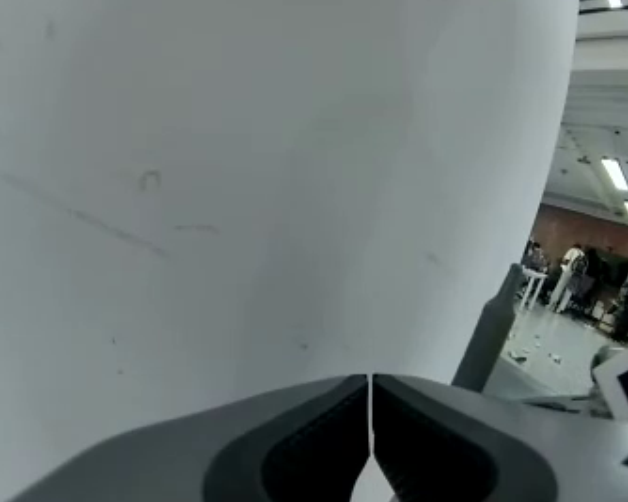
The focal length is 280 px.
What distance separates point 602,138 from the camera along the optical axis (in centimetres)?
225.9

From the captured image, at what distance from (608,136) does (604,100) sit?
2.966 ft

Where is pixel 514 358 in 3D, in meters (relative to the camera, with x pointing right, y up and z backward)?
(2.040, -1.165, -2.396)

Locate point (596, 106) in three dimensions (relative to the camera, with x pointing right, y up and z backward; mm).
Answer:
(2821, 1497, -1787)

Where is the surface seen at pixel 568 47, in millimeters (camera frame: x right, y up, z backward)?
(327, 275, -228)

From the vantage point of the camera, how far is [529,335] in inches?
119.65

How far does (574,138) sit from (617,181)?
85.1 cm

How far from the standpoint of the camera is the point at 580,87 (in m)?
1.69

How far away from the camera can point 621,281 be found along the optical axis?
149.22 inches

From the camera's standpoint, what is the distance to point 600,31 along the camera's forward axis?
102.4 centimetres

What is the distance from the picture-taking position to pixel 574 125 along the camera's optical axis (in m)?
2.36

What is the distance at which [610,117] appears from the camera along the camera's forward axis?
5.928 feet

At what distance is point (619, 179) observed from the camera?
2253 mm

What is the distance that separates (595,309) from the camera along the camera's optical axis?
166.44 inches
